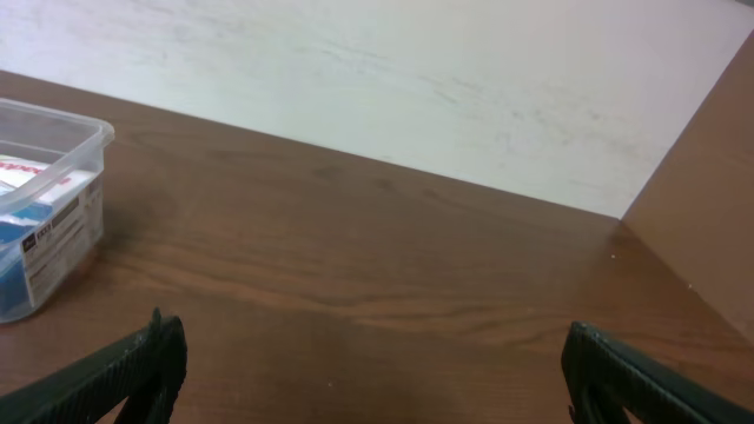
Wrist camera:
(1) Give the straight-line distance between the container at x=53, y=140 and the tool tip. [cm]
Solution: 34.4cm
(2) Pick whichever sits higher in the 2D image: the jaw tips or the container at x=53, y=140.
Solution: the container at x=53, y=140
